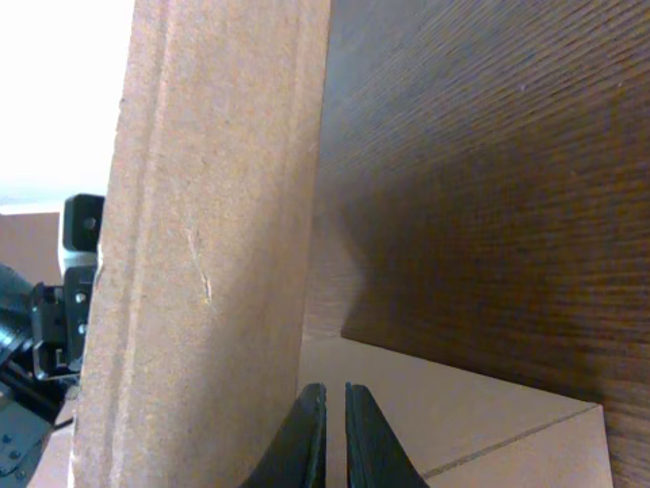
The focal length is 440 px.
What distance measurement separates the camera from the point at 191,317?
8.8cm

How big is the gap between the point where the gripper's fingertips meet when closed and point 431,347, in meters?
0.12

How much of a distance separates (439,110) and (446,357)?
0.360 feet

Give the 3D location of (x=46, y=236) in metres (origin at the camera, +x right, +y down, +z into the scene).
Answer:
(-0.535, -0.014, 0.856)

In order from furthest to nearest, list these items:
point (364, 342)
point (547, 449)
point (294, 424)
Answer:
1. point (364, 342)
2. point (547, 449)
3. point (294, 424)

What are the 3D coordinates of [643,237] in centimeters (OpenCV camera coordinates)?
(8.7, -0.2, 11.6)

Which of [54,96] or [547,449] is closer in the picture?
[547,449]

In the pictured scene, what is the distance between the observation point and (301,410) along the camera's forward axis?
79mm

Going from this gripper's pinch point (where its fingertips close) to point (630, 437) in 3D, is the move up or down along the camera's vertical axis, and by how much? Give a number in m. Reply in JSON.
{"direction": "down", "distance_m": 0.022}

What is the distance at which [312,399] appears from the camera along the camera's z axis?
83 millimetres

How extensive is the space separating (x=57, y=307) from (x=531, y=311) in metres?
0.29

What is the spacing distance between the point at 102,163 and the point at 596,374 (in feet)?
2.09

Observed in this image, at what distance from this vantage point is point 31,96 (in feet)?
1.36

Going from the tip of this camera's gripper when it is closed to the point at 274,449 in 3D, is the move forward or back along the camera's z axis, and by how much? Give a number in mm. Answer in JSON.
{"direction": "back", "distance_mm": 30}

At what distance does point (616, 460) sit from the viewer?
129 mm

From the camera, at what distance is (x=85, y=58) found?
1.196 feet

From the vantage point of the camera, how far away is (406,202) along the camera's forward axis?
0.22 metres

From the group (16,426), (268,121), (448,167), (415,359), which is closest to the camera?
(268,121)

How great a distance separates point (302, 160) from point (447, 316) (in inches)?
4.88

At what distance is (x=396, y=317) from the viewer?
234 millimetres

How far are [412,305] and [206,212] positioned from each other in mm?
152

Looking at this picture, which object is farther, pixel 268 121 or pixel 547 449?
pixel 547 449

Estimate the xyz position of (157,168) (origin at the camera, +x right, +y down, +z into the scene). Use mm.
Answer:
(-32, -15, 86)

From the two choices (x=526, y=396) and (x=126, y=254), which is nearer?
(x=126, y=254)

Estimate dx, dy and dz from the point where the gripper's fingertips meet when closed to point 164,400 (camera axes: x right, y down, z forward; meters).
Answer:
(-0.033, -0.005, -0.011)

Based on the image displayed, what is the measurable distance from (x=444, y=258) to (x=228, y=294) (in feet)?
0.41

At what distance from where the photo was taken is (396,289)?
23.2cm
